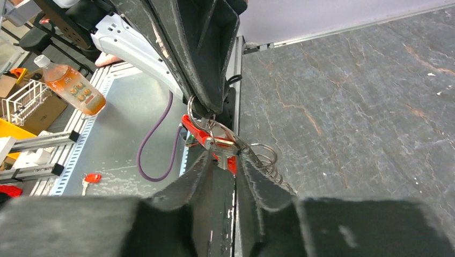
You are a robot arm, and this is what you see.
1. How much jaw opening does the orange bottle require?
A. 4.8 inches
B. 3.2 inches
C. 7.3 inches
B. 3.2 inches
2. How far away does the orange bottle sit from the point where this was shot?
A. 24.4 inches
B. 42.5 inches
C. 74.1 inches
A. 24.4 inches
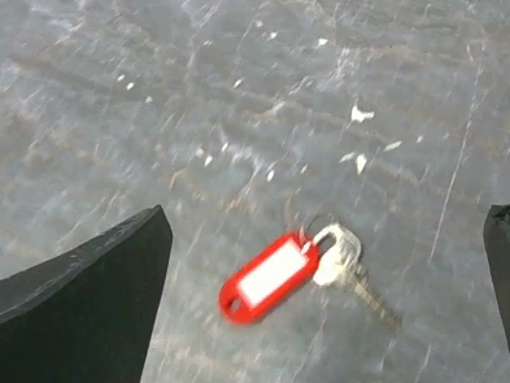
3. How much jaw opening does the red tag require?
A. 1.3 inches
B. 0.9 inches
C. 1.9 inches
B. 0.9 inches
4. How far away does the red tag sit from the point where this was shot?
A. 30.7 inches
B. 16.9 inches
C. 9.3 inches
C. 9.3 inches
